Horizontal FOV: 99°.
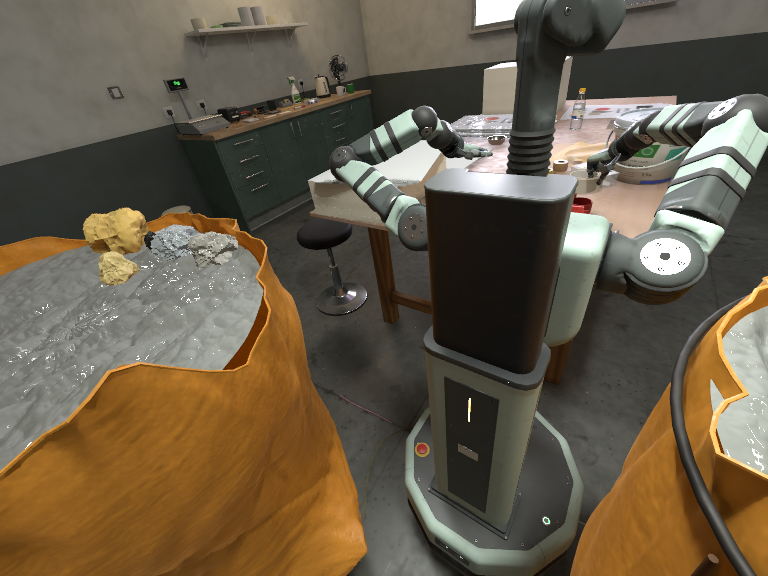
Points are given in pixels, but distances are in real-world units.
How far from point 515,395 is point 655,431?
0.589 ft

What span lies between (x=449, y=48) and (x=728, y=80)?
2781 mm

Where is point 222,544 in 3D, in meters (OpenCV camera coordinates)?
(-0.314, 0.499, 0.642)

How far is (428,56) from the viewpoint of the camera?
427.8 centimetres

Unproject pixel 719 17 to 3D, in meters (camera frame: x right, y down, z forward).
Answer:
(2.868, -2.312, 2.817)

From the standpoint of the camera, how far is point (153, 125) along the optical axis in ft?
9.423

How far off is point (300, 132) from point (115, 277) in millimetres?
3152

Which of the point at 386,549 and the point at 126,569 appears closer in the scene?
the point at 126,569

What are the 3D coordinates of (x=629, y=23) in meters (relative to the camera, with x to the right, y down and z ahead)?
(2.330, -2.510, 3.128)

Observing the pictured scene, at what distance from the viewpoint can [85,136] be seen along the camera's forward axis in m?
2.537

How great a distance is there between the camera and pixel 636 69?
3.267m

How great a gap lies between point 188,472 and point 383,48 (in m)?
5.437

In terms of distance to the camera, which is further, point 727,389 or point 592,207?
point 592,207

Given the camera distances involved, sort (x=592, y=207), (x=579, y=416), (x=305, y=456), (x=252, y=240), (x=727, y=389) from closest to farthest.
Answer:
(x=727, y=389) < (x=252, y=240) < (x=305, y=456) < (x=592, y=207) < (x=579, y=416)

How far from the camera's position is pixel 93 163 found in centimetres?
260.4

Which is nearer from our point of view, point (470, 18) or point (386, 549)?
point (386, 549)

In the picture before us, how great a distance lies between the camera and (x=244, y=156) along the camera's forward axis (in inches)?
118.00

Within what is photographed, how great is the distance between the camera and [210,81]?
3.153 m

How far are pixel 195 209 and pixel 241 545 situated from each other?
3.327 metres

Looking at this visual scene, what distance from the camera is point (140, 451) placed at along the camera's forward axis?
1.178 ft

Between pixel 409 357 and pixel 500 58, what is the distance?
3.920 meters

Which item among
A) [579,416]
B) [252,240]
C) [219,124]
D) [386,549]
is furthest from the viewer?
[219,124]

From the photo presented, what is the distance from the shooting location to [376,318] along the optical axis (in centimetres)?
198.9
